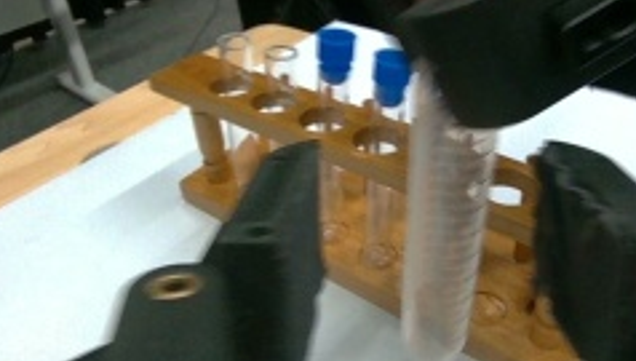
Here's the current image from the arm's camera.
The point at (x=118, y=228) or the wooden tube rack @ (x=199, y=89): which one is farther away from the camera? Comparing the point at (x=118, y=228) with the wooden tube rack @ (x=199, y=89), the object at greater depth is the point at (x=118, y=228).
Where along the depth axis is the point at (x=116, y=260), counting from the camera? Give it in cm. From the lens, the point at (x=116, y=260) is about 32.9 centimeters away.
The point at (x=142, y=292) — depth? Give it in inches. Along the camera's viewing axis, the point at (x=142, y=292) is 2.9 inches out.
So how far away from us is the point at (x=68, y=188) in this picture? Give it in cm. From the lens, the point at (x=68, y=188) is about 38.7 centimeters away.
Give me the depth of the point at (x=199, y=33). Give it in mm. The z-distance from the camera to the point at (x=199, y=33) is 2115 millimeters.
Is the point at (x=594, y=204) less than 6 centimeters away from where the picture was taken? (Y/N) N
